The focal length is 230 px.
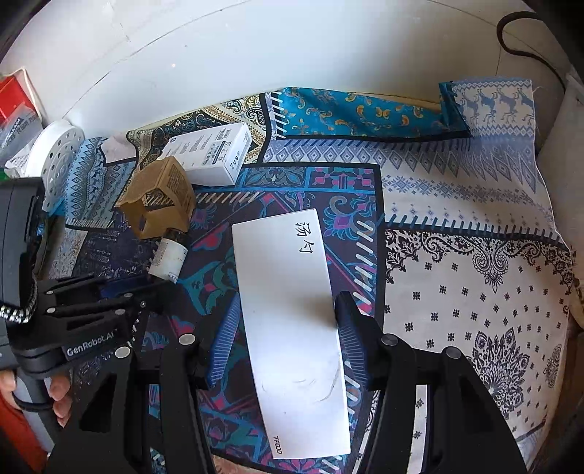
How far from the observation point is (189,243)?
19.2 cm

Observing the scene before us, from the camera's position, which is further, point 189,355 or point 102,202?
point 102,202

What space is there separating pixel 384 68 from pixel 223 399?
12.40 inches

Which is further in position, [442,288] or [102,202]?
[102,202]

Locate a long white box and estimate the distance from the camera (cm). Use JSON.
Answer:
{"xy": [292, 321], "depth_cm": 10.5}

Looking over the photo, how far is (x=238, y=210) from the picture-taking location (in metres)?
0.197

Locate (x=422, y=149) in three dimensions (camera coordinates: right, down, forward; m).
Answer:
(0.140, -0.094, 0.187)

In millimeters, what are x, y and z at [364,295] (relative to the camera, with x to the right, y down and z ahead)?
(53, 37, 143)

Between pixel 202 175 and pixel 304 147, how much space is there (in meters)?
0.108

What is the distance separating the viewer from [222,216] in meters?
0.198

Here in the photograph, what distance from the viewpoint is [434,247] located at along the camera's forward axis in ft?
0.479

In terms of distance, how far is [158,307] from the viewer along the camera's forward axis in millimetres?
156

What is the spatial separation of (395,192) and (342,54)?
0.473ft

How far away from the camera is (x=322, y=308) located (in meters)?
0.107

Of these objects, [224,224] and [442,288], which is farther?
[224,224]

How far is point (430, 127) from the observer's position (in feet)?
0.508

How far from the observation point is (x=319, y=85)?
19.2 centimetres

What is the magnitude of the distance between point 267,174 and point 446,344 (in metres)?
0.210
